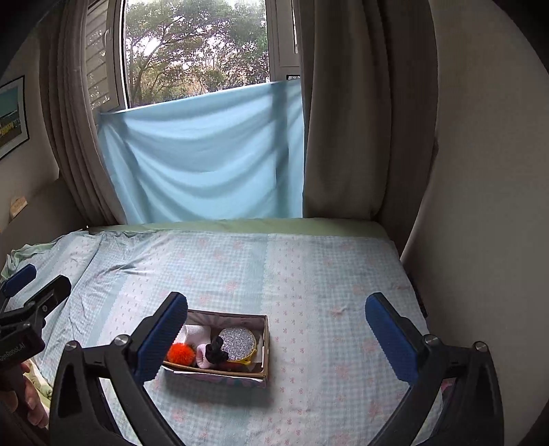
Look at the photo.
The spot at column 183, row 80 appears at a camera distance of 30.9 inches.
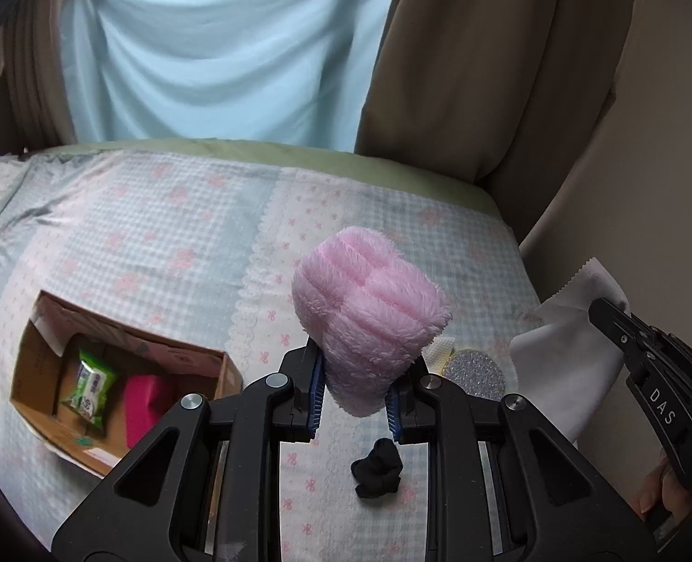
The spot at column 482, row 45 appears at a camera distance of 14.6 inches.
